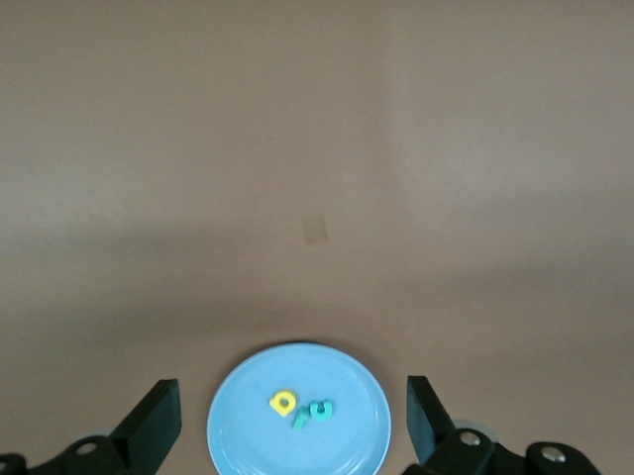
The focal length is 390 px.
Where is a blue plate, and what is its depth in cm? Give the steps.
Pixel: (252, 440)
Endpoints: (210, 409), (388, 409)
Size in pixels = 388 - 210 = 178 px
Physical size ~ 19.2 cm
Distance from the camera = focal length * physical size / size in pixels = 390 * 19.2 / 178 = 42.1 cm
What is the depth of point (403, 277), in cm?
42.2
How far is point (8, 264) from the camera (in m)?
0.397
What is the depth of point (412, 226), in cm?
41.6
